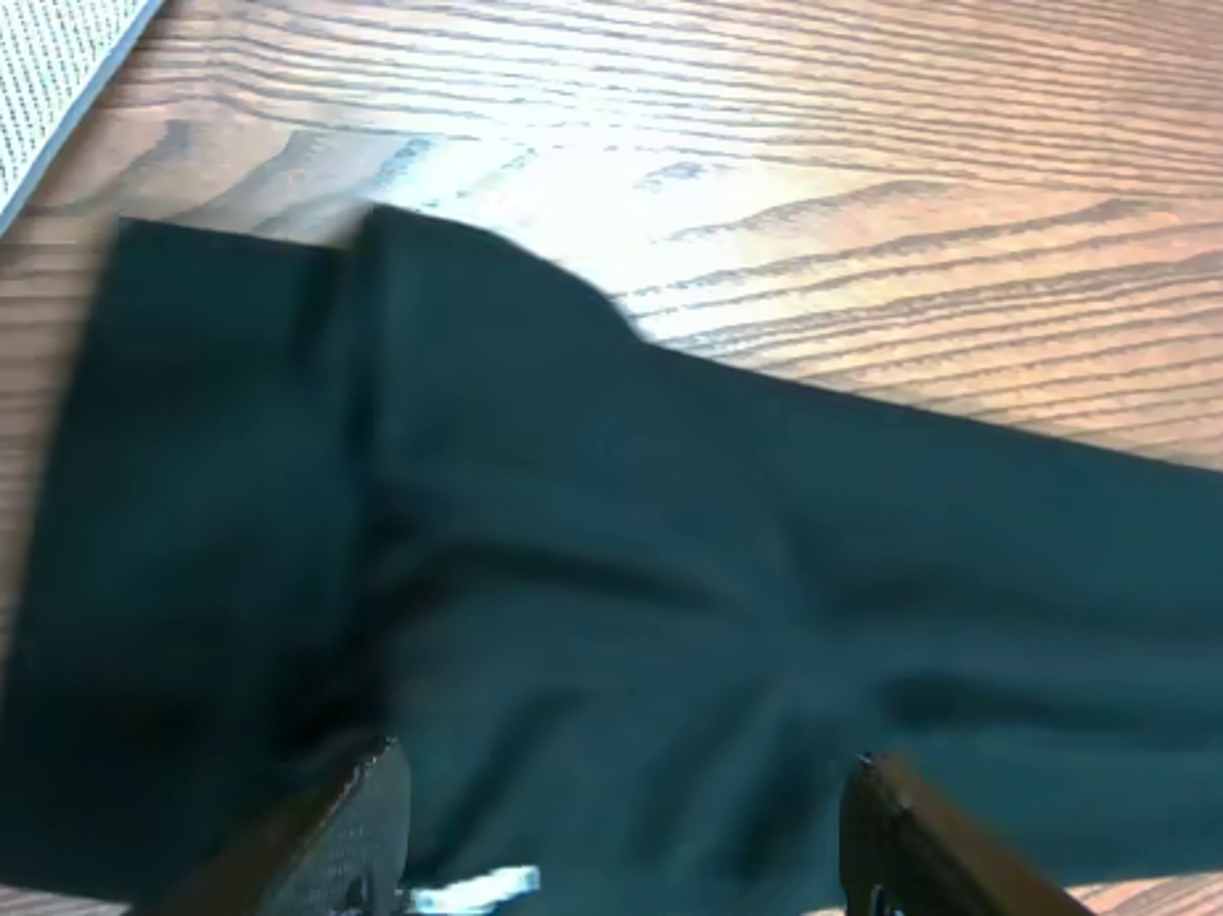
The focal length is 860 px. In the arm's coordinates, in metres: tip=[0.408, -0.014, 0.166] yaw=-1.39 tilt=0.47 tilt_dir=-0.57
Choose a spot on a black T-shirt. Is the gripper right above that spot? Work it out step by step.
Black T-shirt: at (705, 610)
Where the gripper would land: (437, 528)
Offset right in the image ≈ 0.086 m
Offset up in the image ≈ -0.031 m
Image right, in the arm's axes = (cos(yaw), sin(yaw)) = (cos(-1.39), sin(-1.39)) = (0.180, -0.984)
Image up, in the arm's axes = (-sin(yaw), cos(yaw)) = (0.984, 0.180)
Move = offset right × image right + offset up × image up = 0.086 × (0.180, -0.984) + (-0.031) × (0.984, 0.180) = (-0.015, -0.090) m
Goal = tip + move = (0.408, -0.014) + (-0.015, -0.090) = (0.393, -0.104) m
Length of the move = √((-0.015)² + (-0.090)²) = 0.091 m
Lined up (within 0.02 m)? 0.091 ≥ 0.02, so no
